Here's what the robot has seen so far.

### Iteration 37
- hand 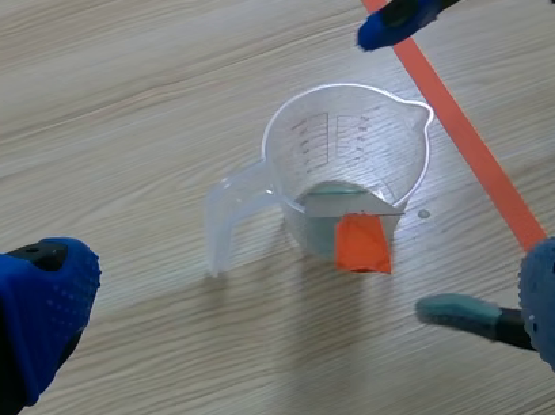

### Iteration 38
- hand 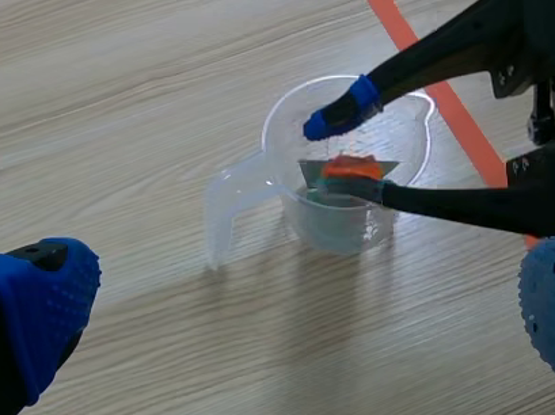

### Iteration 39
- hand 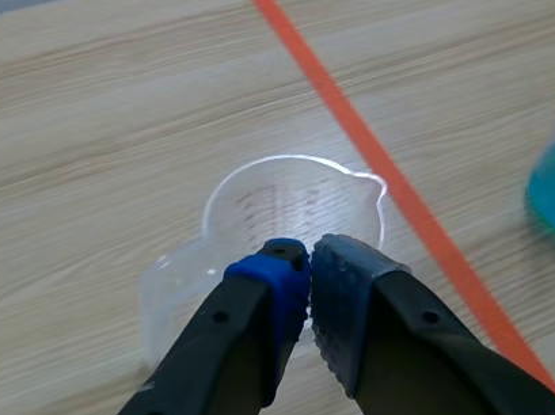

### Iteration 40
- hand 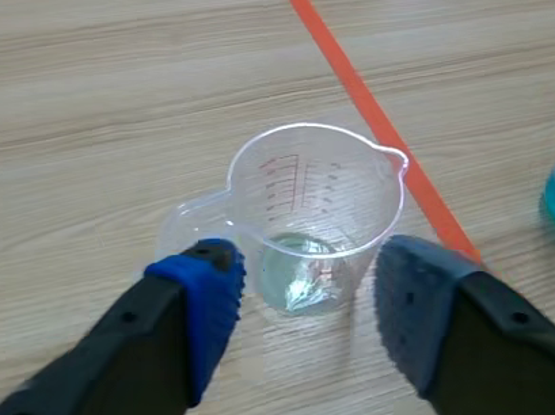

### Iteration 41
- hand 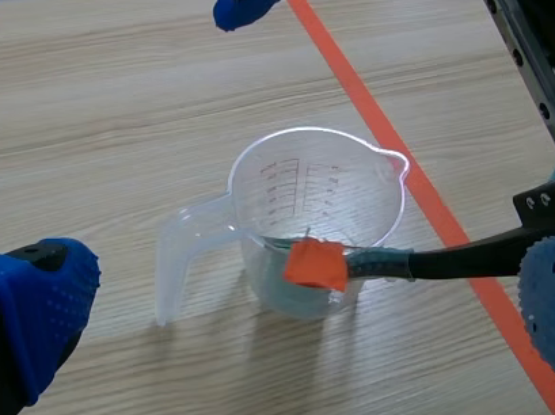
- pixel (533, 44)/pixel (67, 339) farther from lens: pixel (533, 44)
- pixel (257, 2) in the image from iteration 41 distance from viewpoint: 19 centimetres
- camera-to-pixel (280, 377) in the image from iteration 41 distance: 30 centimetres
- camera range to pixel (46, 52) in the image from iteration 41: 48 centimetres
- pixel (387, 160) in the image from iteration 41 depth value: 29 centimetres
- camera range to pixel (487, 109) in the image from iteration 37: 42 centimetres
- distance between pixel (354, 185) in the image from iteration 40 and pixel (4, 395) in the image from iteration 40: 23 centimetres
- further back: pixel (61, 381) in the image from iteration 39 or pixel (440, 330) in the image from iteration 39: pixel (61, 381) in the image from iteration 39
